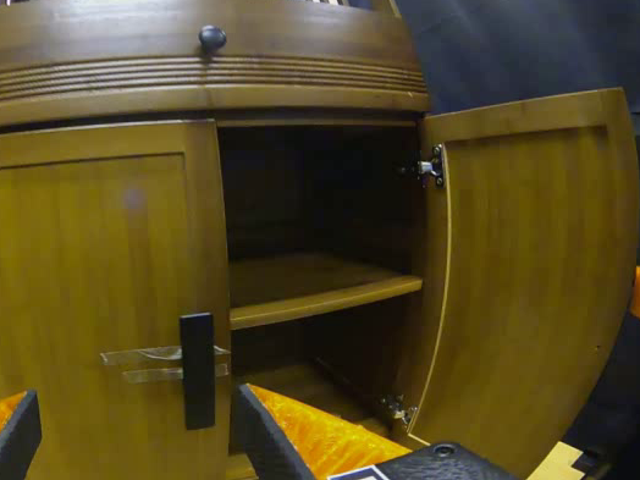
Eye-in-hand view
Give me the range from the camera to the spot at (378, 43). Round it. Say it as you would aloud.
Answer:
forty centimetres
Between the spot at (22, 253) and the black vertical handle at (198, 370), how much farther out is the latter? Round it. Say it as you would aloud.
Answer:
eight centimetres
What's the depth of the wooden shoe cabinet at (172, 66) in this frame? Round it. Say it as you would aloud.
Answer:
twenty-nine centimetres
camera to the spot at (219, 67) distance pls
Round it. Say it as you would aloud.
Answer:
thirty-one centimetres
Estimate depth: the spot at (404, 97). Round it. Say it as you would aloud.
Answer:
forty-two centimetres
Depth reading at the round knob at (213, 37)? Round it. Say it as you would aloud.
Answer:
twenty-nine centimetres
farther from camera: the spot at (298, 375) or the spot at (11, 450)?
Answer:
the spot at (298, 375)
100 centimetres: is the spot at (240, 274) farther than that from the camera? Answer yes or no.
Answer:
no
